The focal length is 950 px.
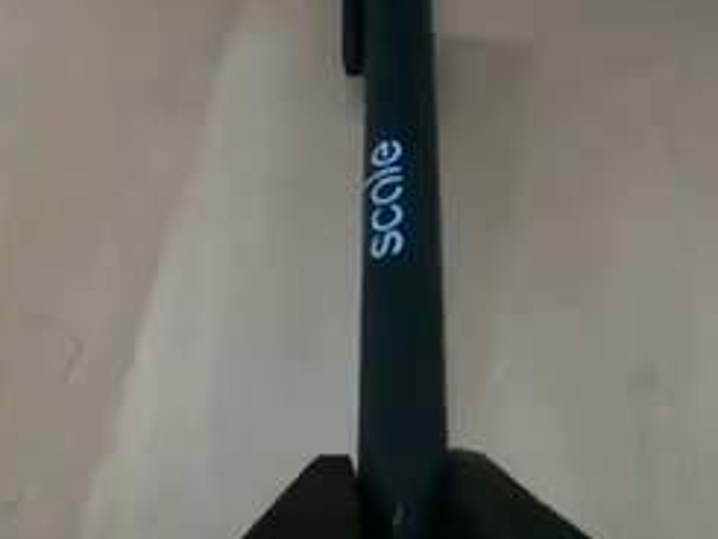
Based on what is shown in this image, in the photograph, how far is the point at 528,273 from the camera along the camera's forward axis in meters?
0.132

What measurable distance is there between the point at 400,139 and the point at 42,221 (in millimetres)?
54

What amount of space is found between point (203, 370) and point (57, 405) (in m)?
0.021

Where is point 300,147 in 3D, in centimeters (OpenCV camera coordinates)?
(-0.9, -1.8, 14.3)

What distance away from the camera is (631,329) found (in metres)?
0.128

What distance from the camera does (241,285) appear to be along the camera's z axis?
0.437 feet

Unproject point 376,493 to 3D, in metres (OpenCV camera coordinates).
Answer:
(0.002, 0.024, 0.101)

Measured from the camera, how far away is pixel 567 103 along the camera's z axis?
14.4 cm

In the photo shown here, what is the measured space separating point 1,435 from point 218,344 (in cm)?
3.2

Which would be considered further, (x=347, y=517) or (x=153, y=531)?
(x=153, y=531)

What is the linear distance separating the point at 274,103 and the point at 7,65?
1.76 inches

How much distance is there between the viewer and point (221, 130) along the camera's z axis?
0.145 metres

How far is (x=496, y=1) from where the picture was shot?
0.154 meters

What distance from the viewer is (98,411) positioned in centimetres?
12.5

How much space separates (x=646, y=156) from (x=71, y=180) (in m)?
0.084

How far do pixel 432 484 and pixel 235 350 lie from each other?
0.039m

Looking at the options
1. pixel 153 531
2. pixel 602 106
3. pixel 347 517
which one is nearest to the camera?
pixel 347 517

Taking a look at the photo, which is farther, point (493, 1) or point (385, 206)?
point (493, 1)

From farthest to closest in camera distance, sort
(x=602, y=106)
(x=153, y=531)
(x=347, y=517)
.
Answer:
1. (x=602, y=106)
2. (x=153, y=531)
3. (x=347, y=517)

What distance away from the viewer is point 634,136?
0.464 ft

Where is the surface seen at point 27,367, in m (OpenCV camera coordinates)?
(-0.046, 0.014, 0.129)

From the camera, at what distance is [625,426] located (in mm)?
122

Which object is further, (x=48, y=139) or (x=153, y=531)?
(x=48, y=139)
